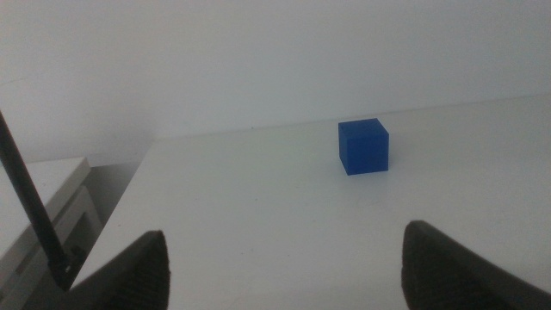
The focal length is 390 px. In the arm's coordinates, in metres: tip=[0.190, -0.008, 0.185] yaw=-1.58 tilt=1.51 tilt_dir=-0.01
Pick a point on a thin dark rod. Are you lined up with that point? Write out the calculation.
Thin dark rod: at (30, 202)
Going straight down, the gripper lands: below the image
Offset right in the image ≈ -0.302 m
Offset up in the image ≈ 0.292 m
Image right, in the arm's axes = (cos(yaw), sin(yaw)) = (cos(-1.58), sin(-1.58)) = (-0.009, -1.000)
Image up, in the arm's axes = (-sin(yaw), cos(yaw)) = (1.000, -0.009)
Move = offset right · image right + offset up · image up = -0.302 · (-0.009, -1.000) + 0.292 · (1.000, -0.009) = (0.295, 0.299) m
Target = tip + move = (0.190, -0.008) + (0.295, 0.299) = (0.485, 0.291) m
Distance to move = √(0.295² + 0.299²) = 0.420 m
Lined up (within 0.02 m)? 0.420 ≥ 0.02, so no
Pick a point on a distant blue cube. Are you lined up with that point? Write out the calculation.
Distant blue cube: at (362, 146)
Going straight down, the gripper lands: below the image
Offset right in the image ≈ 0.087 m
Offset up in the image ≈ 0.329 m
Image right, in the arm's axes = (cos(yaw), sin(yaw)) = (cos(-1.58), sin(-1.58)) = (-0.009, -1.000)
Image up, in the arm's axes = (-sin(yaw), cos(yaw)) = (1.000, -0.009)
Move = offset right · image right + offset up · image up = 0.087 · (-0.009, -1.000) + 0.329 · (1.000, -0.009) = (0.328, -0.090) m
Target = tip + move = (0.190, -0.008) + (0.328, -0.090) = (0.518, -0.098) m
Distance to move = √(0.328² + (-0.090)²) = 0.340 m
Lined up (within 0.02 m)? 0.340 ≥ 0.02, so no
